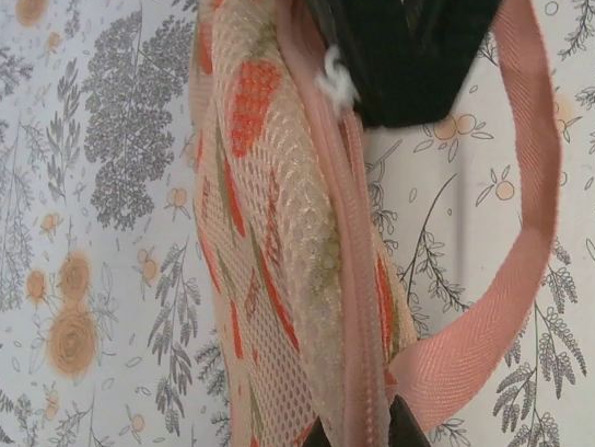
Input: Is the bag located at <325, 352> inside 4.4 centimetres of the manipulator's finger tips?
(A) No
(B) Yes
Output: B
